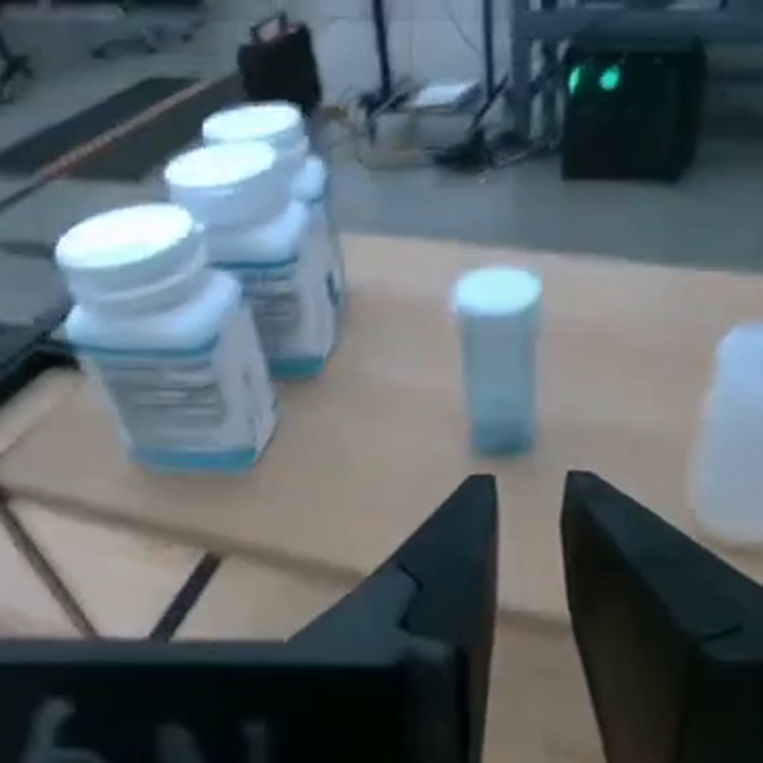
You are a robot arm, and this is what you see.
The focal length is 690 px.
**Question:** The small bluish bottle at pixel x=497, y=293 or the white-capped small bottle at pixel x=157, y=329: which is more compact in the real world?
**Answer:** small bluish bottle

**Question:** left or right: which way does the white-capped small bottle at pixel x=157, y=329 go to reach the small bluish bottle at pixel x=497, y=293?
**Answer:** right

